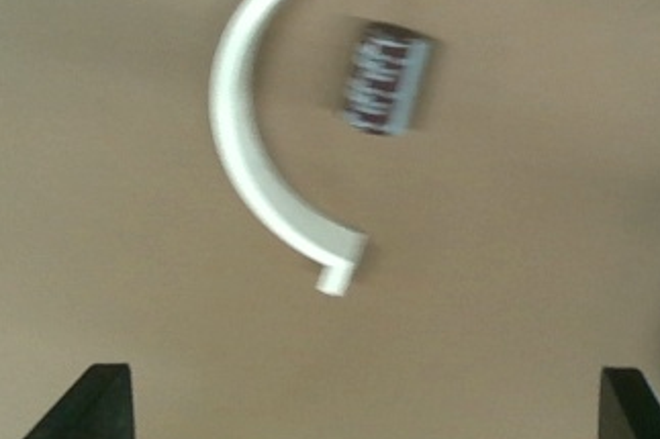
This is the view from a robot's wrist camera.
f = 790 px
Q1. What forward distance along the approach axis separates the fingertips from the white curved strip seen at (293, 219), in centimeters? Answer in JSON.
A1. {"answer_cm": 22.6}

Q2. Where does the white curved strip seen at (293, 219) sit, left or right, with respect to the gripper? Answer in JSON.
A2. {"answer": "left"}

